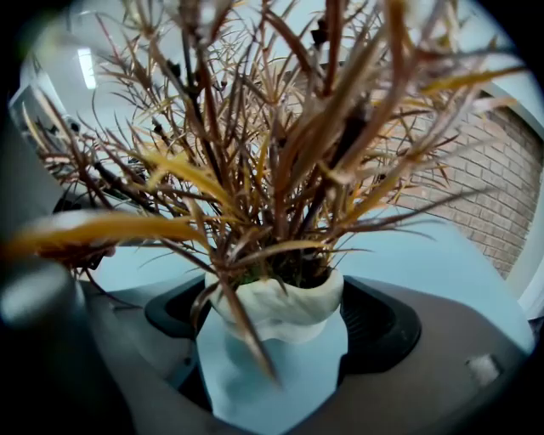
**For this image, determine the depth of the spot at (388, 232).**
About 241 millimetres.

